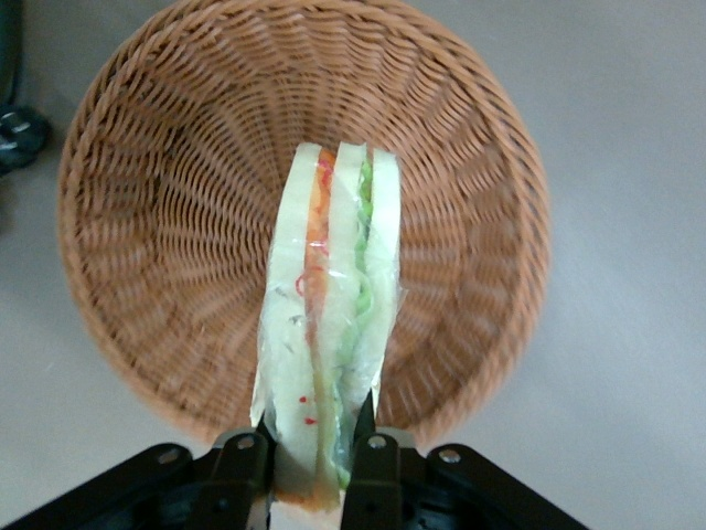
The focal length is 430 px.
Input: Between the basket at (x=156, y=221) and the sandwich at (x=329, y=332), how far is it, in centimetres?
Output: 22.0 cm
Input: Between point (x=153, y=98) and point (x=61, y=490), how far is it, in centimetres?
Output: 36.1 cm
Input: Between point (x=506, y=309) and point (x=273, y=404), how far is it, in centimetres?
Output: 16.5 cm
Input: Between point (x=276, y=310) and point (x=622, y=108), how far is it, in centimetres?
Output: 25.6 cm
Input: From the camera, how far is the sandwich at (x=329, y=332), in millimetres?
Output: 133 mm
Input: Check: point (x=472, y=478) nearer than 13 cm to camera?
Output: Yes
